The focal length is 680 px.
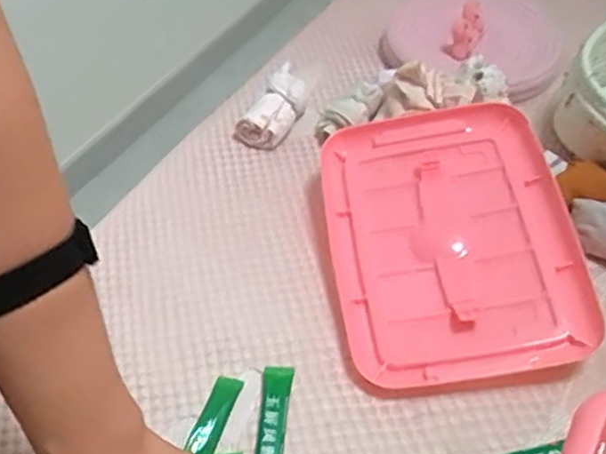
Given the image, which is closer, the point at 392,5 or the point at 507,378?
the point at 507,378

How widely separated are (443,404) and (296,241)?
0.655 feet

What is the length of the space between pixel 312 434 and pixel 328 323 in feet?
0.320

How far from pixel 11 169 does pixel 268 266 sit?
1.113ft

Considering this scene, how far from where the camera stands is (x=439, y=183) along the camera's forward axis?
0.629m

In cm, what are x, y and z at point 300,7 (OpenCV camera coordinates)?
(-0.7, -61.4, 190.7)

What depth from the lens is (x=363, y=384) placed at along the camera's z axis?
21.04 inches

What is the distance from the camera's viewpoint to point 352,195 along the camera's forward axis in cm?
63.6

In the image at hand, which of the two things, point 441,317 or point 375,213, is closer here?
point 441,317

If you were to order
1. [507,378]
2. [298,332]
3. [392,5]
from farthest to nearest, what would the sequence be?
[392,5] → [298,332] → [507,378]

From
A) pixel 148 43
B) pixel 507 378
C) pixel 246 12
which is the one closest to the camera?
pixel 507 378

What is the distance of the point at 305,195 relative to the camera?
0.669 meters

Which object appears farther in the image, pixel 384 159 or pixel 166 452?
pixel 384 159

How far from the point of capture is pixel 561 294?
553 millimetres

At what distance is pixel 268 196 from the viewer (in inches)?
26.89

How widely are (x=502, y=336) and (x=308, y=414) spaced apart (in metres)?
0.164

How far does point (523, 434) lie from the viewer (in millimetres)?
509

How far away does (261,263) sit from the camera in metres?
0.629

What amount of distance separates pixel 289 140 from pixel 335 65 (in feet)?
0.559

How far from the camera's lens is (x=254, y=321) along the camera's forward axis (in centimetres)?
58.9

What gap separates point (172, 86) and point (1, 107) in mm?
1703

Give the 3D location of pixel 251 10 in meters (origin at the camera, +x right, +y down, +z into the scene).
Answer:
(-0.142, -0.598, 1.882)

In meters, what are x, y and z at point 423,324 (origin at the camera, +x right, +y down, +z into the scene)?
(0.098, 0.080, 0.557)
